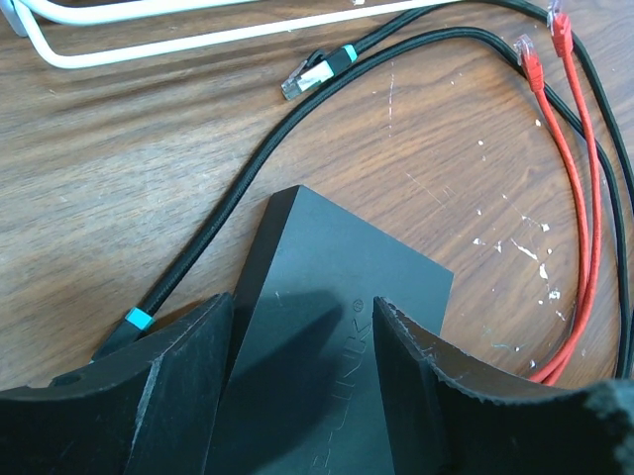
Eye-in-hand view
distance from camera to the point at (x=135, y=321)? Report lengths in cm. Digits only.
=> 13.3
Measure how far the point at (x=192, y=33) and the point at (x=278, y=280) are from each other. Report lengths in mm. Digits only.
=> 107
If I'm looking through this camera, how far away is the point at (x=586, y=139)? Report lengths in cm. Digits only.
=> 32.9
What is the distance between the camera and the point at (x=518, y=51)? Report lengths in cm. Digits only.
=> 28.5
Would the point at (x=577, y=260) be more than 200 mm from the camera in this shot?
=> Yes
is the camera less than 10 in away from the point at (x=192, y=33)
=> Yes
